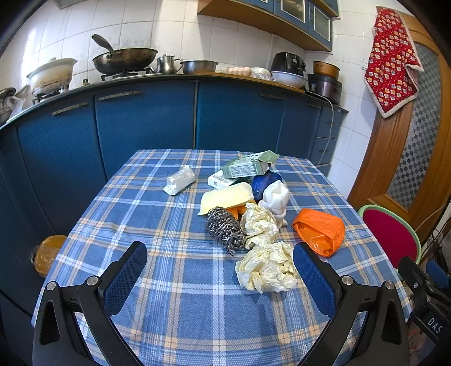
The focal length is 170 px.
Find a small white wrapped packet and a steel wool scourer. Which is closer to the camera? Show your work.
Small white wrapped packet: pixel (180, 180), depth ≈ 32.3 cm
Steel wool scourer: pixel (223, 229), depth ≈ 21.5 cm
Comparison: 21.5 < 32.3
Closer: steel wool scourer
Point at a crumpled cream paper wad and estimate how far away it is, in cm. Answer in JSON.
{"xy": [268, 267], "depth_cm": 16.7}
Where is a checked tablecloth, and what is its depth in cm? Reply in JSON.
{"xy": [168, 295], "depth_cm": 16.4}
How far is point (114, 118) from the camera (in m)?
0.483
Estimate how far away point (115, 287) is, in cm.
6.2
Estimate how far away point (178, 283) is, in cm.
17.9
